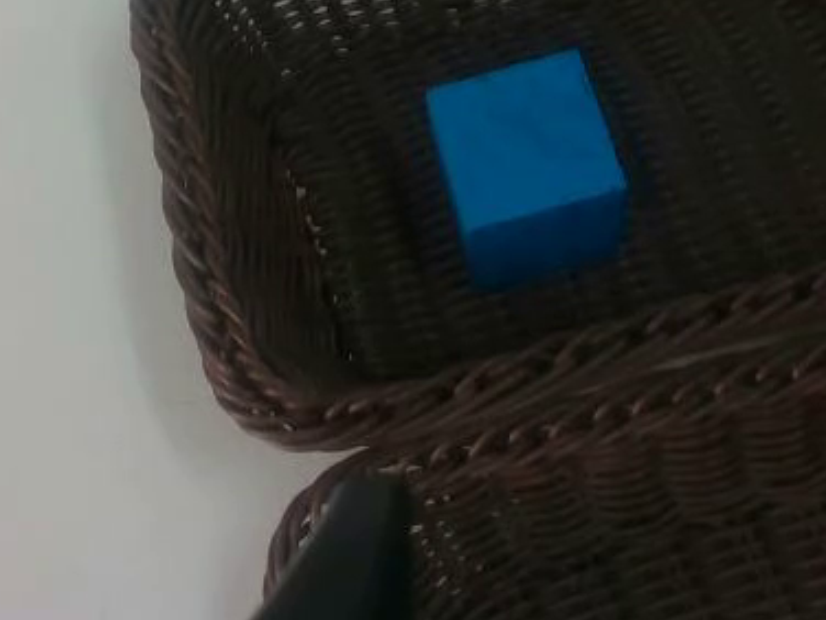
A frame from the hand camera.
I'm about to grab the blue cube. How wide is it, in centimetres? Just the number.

5.1

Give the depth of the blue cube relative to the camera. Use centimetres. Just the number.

39.6

